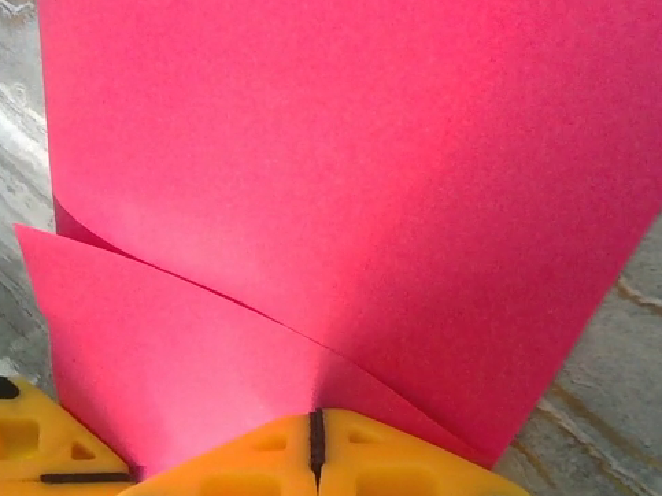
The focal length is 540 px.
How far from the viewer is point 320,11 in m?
0.07

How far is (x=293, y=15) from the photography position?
0.07 metres

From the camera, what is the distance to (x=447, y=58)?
0.204ft

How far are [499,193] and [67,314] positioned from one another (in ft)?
0.34

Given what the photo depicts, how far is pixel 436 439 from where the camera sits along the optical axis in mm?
83

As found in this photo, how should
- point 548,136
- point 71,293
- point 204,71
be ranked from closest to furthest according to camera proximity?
point 548,136 → point 204,71 → point 71,293

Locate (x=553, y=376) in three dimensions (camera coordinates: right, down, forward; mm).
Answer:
(29, 16, 70)

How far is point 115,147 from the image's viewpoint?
0.314ft

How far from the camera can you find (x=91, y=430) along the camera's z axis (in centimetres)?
13.7

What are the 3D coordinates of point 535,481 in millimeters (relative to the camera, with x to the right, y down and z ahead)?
(29, 33, 77)

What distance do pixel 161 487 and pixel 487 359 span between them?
46 millimetres

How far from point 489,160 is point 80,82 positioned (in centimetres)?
7.3

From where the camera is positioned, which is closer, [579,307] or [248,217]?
[579,307]

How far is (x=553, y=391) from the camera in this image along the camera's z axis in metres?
0.07

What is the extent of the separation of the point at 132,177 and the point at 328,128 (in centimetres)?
4.3

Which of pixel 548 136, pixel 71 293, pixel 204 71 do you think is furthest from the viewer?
pixel 71 293

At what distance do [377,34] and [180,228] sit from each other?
0.164ft

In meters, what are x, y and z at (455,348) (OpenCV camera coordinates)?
(0.017, 0.014, 0.076)

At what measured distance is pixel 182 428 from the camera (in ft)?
0.39

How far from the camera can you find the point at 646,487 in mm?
69

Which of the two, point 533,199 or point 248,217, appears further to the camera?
point 248,217

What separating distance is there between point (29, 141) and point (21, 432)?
71 millimetres

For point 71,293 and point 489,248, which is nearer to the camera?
point 489,248
